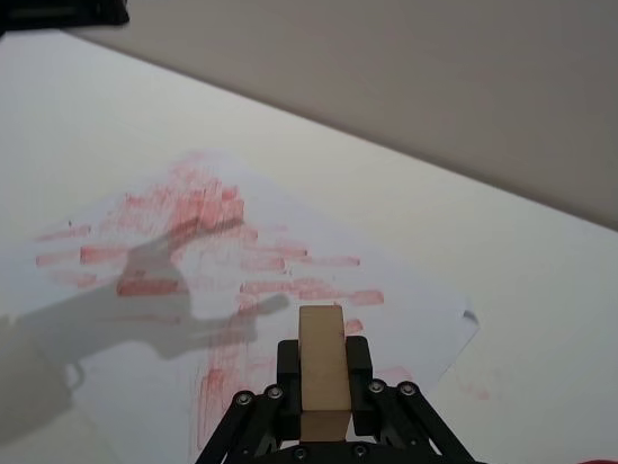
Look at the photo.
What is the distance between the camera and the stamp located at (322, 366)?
around 15.6 cm

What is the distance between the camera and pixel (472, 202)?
around 35.9 cm

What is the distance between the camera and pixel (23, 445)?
around 22.9 cm

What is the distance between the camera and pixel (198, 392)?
around 24.6 cm

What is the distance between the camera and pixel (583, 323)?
around 27.9 cm

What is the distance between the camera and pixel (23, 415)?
around 23.9 cm

